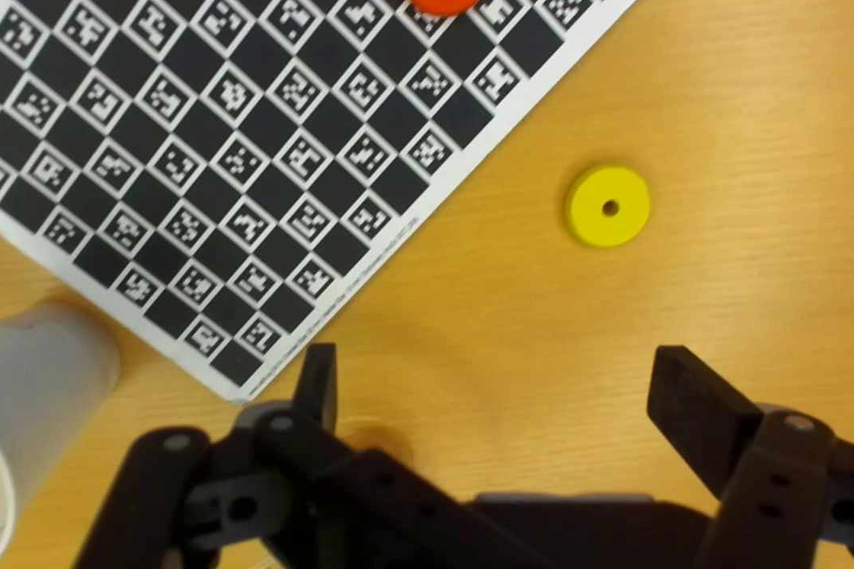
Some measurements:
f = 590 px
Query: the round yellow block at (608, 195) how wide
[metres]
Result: I'd put it at 0.037 metres.
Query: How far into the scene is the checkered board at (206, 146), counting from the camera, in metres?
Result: About 0.259 metres from the camera.
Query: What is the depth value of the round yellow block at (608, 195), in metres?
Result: It's about 0.260 metres away.
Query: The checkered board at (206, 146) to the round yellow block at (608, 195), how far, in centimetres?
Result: Roughly 17.9 centimetres.
